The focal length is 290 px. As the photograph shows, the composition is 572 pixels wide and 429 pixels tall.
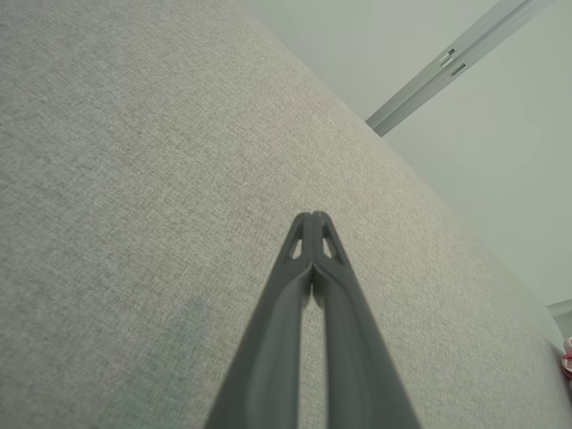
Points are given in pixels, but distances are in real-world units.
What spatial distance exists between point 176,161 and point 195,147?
0.018 metres

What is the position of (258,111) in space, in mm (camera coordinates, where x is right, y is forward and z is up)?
(-22, 246, 89)

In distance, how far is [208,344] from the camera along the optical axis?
143 mm

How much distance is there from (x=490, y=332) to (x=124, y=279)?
35.2cm

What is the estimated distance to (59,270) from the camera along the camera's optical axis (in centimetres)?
12.3

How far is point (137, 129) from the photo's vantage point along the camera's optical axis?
170mm

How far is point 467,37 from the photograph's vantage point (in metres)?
0.552

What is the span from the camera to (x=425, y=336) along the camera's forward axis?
0.760ft

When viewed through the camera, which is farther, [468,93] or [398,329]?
[468,93]

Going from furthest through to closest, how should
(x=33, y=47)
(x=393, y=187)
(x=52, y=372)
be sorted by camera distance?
1. (x=393, y=187)
2. (x=33, y=47)
3. (x=52, y=372)

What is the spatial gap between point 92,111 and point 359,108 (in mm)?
667

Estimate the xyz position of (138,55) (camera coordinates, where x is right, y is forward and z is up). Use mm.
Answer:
(-100, 197, 109)

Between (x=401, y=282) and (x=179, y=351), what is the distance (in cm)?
18.6

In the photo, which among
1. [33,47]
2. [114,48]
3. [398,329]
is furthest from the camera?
[398,329]

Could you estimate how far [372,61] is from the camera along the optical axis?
635 millimetres

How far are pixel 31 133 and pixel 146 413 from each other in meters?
0.136

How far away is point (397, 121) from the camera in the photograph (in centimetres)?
72.1

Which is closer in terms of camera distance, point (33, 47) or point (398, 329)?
point (33, 47)

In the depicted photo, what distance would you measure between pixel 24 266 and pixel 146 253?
0.045 meters

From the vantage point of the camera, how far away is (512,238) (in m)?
0.864

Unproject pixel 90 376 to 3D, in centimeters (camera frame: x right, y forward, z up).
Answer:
(-7.6, 11.6, -6.3)

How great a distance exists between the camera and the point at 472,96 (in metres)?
0.636

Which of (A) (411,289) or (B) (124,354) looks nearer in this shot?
(B) (124,354)
